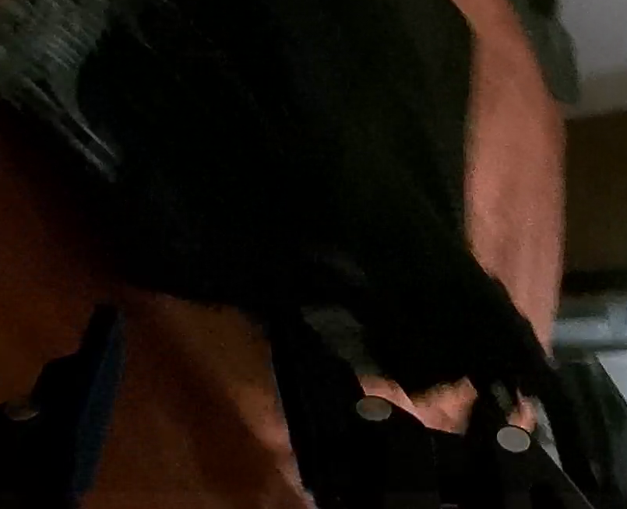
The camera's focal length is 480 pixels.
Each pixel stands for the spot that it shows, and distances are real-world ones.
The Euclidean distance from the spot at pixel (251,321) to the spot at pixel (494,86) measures 46.8 centimeters.
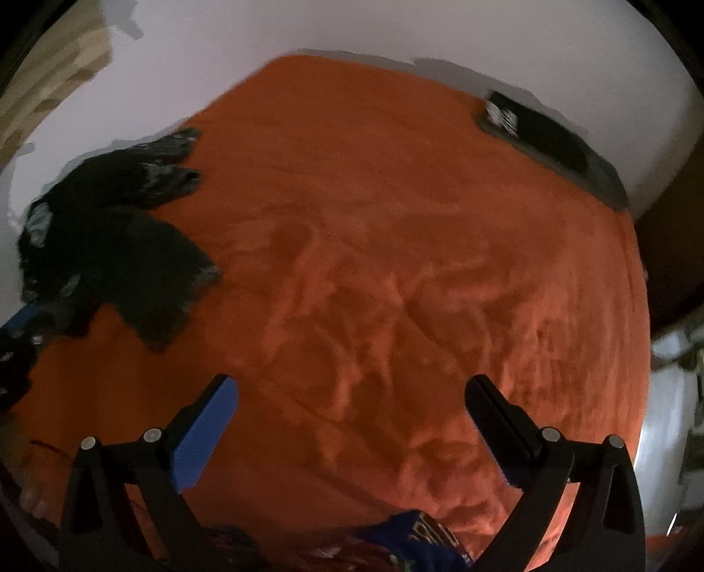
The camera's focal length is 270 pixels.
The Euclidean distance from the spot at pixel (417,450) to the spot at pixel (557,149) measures 79.8 centimeters.
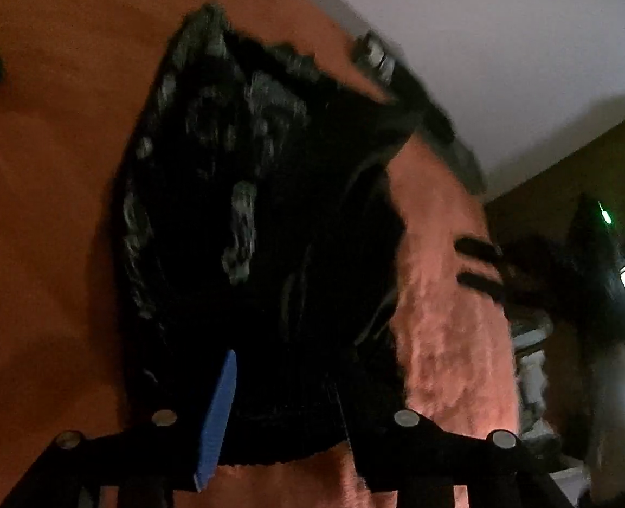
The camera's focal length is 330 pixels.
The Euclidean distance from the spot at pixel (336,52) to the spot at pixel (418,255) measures 52.6 centimeters.
